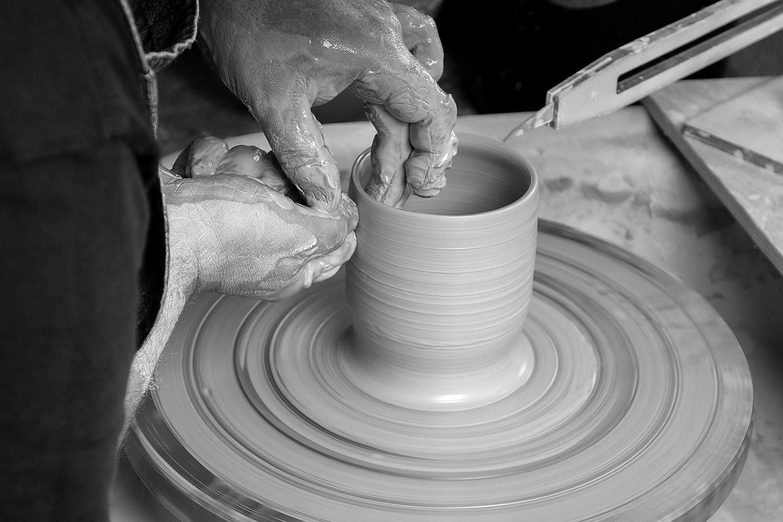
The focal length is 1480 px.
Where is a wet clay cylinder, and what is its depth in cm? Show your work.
Pixel: (445, 284)
Edges: (411, 407), (486, 139)
Size in pixels = sqrt((486 - 411)**2 + (407 - 139)**2) = 278 px
Physical size ~ 13.0 cm
Distance from the camera = focal length * physical size / size in pixels = 1480 * 13.0 / 278 = 69.2 cm
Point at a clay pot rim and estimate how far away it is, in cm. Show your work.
Pixel: (442, 216)
Edges: (354, 193), (536, 175)
Size in pixels = sqrt((536 - 354)**2 + (193 - 175)**2) = 183 px
Physical size ~ 8.8 cm
Distance from the camera = focal length * physical size / size in pixels = 1480 * 8.8 / 183 = 71.2 cm
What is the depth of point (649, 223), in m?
0.915
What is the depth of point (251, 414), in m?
0.699
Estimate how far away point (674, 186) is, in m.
0.932
